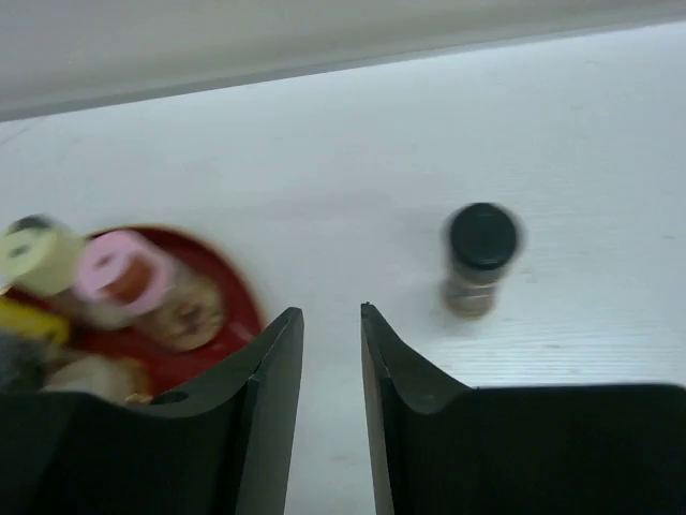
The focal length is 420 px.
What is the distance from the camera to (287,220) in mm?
379

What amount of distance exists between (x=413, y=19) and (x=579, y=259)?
288 millimetres

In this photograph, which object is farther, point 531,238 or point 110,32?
point 110,32

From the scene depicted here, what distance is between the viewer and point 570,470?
0.097 feet

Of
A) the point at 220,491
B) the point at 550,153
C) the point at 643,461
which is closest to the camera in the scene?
the point at 643,461

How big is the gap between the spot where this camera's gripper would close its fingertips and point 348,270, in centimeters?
20.0

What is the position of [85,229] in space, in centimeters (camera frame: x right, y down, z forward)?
(-26.1, -3.2, 42.1)

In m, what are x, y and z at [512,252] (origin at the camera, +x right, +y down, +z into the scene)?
(0.089, -0.005, 0.222)

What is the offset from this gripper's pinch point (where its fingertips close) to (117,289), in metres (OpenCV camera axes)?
(-0.131, -0.003, 0.102)

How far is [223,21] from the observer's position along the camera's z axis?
43.5cm

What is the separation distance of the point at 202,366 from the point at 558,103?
1.257 feet

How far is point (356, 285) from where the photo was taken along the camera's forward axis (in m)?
0.34

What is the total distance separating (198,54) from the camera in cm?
47.7

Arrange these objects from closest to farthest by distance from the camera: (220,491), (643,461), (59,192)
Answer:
(643,461) < (220,491) < (59,192)

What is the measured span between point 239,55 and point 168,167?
156mm

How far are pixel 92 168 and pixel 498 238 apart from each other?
432mm

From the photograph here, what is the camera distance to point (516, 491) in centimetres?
2.9

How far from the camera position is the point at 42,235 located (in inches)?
10.95

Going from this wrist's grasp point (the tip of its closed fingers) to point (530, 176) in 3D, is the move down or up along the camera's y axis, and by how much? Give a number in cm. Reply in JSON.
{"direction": "up", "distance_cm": 9.1}

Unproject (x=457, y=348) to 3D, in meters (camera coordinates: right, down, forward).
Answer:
(0.082, 0.063, 0.308)

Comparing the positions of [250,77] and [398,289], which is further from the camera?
[250,77]

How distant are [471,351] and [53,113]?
1.806 feet

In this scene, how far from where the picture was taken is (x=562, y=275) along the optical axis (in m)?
0.32

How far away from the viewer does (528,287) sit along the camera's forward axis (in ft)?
1.04

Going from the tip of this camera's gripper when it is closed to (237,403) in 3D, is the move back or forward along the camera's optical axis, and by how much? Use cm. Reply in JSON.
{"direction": "back", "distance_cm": 8.1}

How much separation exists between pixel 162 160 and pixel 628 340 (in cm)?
44.5

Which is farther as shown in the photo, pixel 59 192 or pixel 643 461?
pixel 59 192
